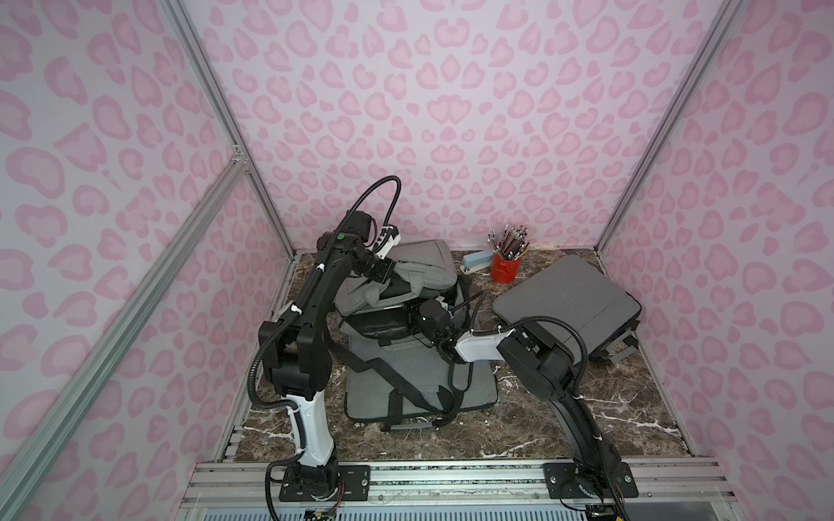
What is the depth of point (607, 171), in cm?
102.8
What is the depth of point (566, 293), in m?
1.054
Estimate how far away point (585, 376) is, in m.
0.918
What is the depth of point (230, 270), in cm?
92.8
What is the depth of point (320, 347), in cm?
52.0
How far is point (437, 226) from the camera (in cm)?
120.0
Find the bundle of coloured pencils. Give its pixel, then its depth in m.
(514, 243), 1.045 m
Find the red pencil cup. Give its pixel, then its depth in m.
(502, 270), 1.074 m
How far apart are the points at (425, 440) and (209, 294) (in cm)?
66.9
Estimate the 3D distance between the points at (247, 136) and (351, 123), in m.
0.304
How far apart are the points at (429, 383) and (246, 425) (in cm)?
48.5
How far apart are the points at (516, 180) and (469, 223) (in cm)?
22.2
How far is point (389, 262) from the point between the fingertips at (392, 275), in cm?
11.0
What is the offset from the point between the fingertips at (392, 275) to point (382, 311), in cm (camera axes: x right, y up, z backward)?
-3.6, -10.7, -7.3
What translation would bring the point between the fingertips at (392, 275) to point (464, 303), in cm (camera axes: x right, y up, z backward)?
20.5, -8.2, -3.5
